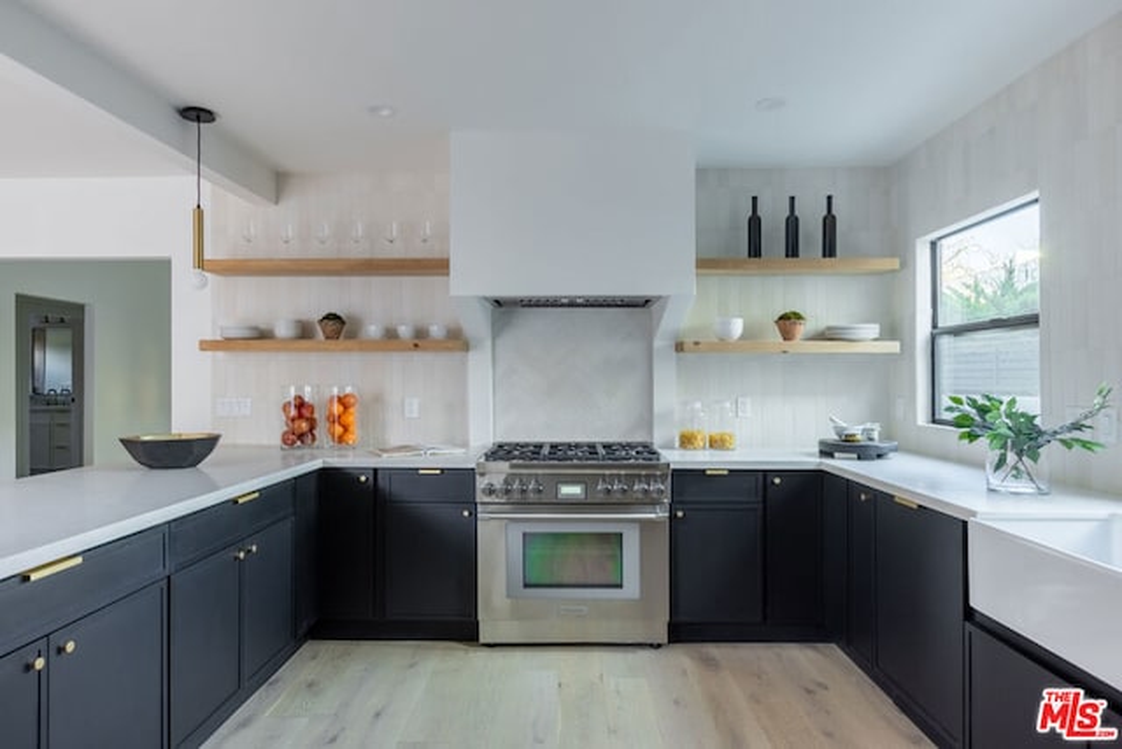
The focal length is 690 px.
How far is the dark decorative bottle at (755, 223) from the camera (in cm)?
370.1
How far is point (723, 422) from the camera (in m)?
3.855
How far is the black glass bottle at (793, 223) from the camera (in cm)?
370.1
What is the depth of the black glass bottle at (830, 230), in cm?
369.7
